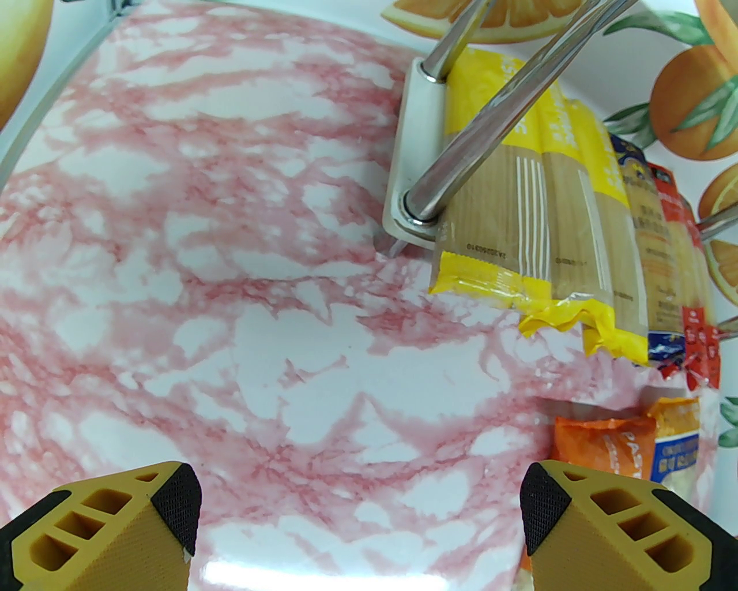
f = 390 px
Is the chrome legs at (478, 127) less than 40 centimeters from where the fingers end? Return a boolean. true
